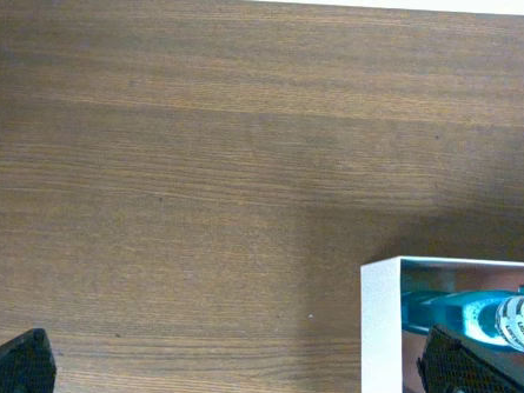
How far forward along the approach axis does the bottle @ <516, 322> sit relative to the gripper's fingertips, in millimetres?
around 102 millimetres

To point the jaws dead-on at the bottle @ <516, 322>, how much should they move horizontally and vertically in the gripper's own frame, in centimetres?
right 16.3 centimetres and down 8.5 centimetres

